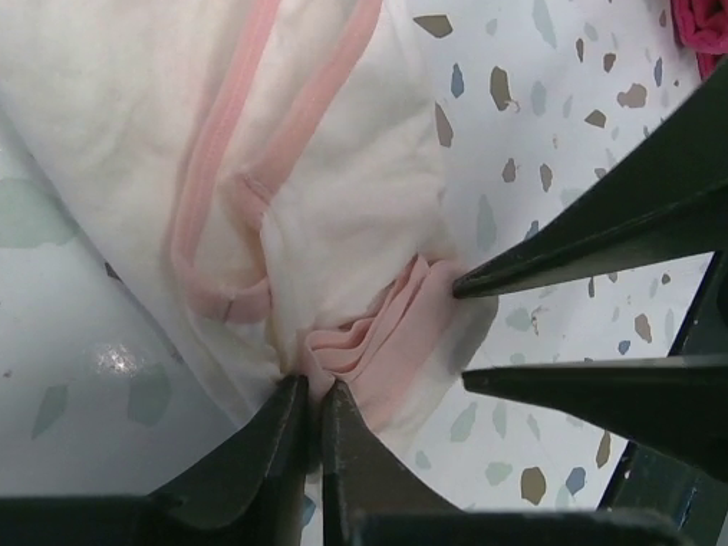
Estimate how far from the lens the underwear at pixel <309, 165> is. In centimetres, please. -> The camera is 14.1 centimetres from the underwear at pixel <309, 165>.
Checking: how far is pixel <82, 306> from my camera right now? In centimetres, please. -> It's roughly 12.0 centimetres from the lens.
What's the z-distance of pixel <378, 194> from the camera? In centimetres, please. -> Somewhere near 15.2 centimetres.
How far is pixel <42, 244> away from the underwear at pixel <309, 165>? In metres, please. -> 0.063 metres
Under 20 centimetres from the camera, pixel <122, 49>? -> Yes.
